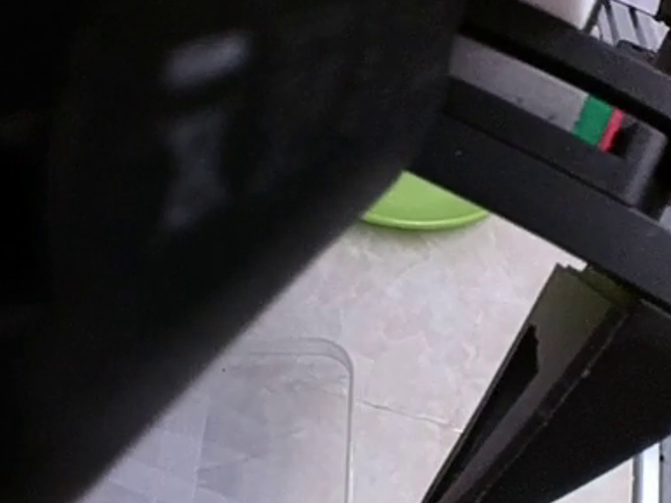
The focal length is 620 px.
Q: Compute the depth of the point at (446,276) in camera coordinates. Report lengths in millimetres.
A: 287 millimetres
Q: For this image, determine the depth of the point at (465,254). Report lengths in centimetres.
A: 29.8 centimetres
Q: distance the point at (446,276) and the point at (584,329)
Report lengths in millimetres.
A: 210 millimetres
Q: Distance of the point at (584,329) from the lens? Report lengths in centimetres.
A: 7.8 centimetres
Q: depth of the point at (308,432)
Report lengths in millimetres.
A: 227 millimetres
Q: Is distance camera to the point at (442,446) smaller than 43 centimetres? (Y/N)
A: Y
